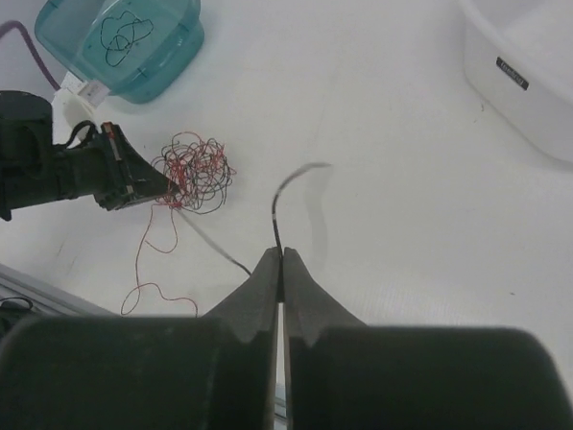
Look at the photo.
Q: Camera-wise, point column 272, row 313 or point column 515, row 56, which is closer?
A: Point column 272, row 313.
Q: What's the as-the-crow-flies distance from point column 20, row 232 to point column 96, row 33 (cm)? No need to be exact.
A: 46 centimetres.
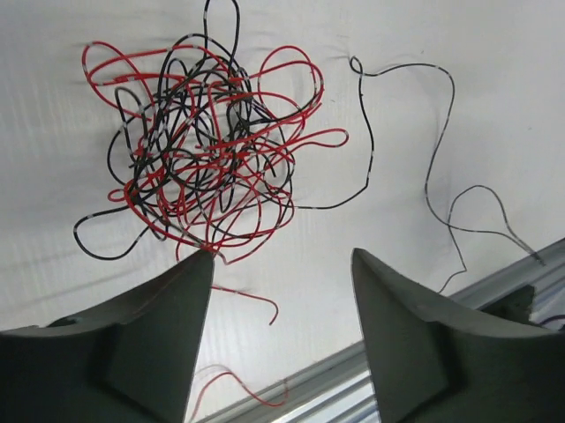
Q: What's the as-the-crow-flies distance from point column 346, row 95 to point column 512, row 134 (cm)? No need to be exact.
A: 24 centimetres.
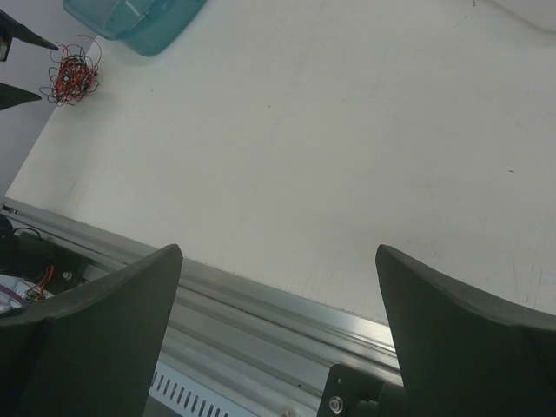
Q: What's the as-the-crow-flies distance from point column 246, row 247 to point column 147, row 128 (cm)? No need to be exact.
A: 32 centimetres.
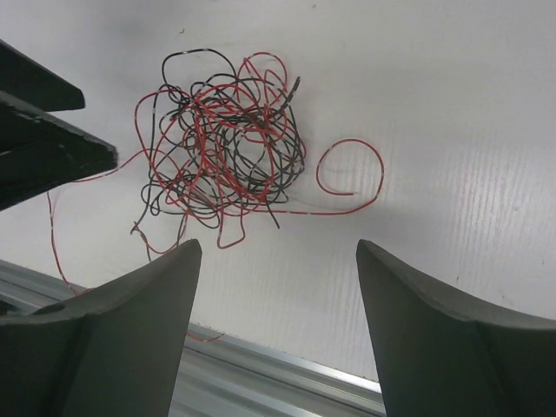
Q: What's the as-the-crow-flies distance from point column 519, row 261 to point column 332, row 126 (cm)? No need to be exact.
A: 15 centimetres.
